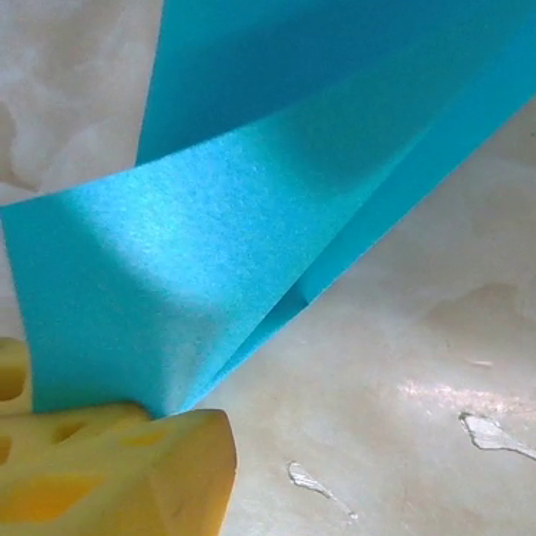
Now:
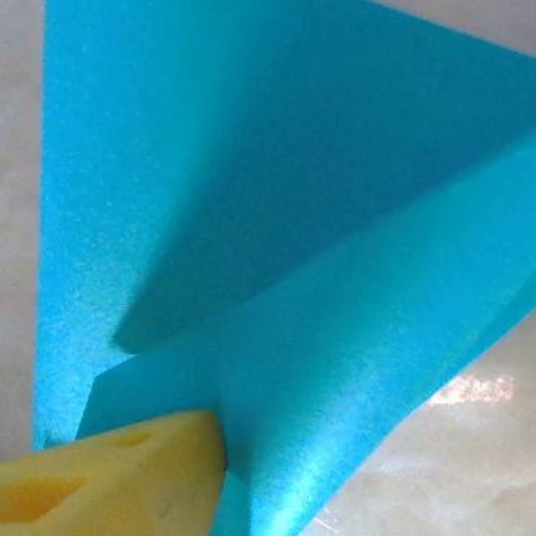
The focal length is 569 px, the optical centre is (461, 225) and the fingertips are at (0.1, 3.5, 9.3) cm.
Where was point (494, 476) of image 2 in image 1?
[430, 287]
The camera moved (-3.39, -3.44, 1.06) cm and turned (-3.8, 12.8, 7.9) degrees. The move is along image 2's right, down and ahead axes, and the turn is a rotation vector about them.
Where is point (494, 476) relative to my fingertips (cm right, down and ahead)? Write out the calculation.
Match in image 1: (430, 287)
Lens distortion: small
With the camera's turn undone = (430, 287) rotated by (3.8, -12.8, -7.9) degrees = (306, 263)
Shift in y = 263 - 476 = -213 px
Pixels from centre = 263 - 225 = 38 px
Depth = (focal length * move down - pixels from centre * move ahead) / shift = (569 * (-3.44) - 38 * 1.06) / (-213) = (-1957.36 - 40.28) / (-213) = -1997.64 / (-213) = 9.4 cm
Right of the camera = (x - centre x) * depth / focal length = (494 - 461) * 9.4 / 569 = 0.5 cm
Down from the camera = (y - centre y) * depth / focal length = (476 - 225) * 9.4 / 569 = 4.1 cm
From the fingertips = (right, down, depth) - fingertips = (0.5, 4.1, 9.4) - (0.1, 3.5, 9.3) = (0.4, 0.6, 0.1) cm
Between the fingers? yes
